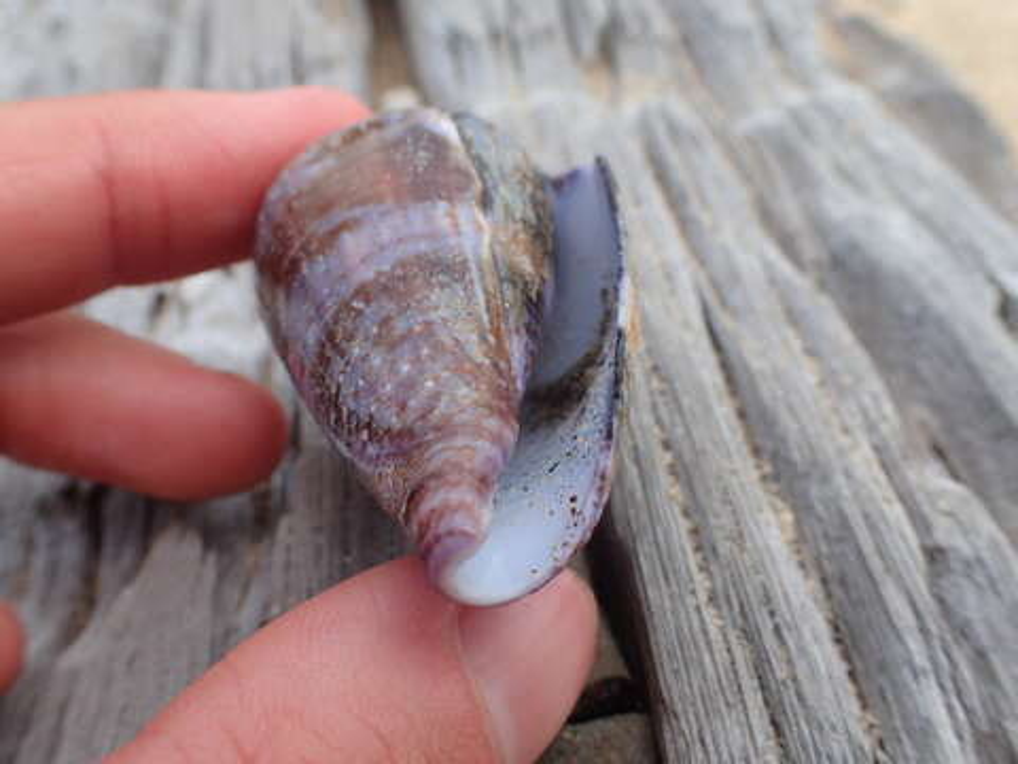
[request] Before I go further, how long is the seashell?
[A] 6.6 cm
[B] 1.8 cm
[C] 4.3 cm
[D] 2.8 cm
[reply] C
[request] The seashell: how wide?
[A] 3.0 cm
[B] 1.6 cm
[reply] A
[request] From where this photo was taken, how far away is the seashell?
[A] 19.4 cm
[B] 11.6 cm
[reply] B
